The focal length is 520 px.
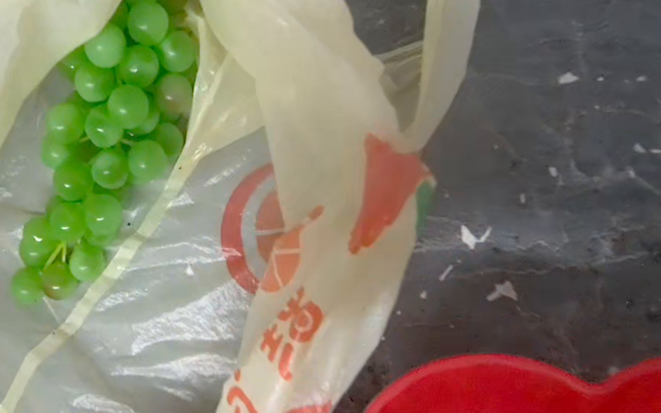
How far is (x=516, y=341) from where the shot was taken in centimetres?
24.6

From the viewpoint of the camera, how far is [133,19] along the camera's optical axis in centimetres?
21.6

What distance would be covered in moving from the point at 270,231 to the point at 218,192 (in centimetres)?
3.2

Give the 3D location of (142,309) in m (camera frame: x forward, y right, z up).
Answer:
(0.250, -0.096, -0.049)

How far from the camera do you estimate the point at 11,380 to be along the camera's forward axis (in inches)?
9.69

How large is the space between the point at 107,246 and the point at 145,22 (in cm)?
10.9

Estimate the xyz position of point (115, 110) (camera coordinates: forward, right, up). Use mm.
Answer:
(222, -99, 41)

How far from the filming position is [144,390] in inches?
9.64

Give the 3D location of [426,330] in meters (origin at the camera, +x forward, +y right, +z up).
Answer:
(0.247, 0.038, -0.050)

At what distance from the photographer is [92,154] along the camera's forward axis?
0.780 feet

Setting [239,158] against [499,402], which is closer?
[499,402]

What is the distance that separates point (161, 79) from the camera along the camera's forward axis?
23.4 centimetres

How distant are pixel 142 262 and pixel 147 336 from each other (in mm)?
35

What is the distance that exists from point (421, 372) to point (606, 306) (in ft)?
0.307

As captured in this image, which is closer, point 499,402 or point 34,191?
point 499,402

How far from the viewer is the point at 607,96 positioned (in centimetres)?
25.8

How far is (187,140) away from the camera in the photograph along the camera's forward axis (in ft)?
0.838

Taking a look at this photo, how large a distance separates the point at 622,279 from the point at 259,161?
0.155 metres

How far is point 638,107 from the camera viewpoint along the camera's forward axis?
257mm

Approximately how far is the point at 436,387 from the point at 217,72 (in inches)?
6.06
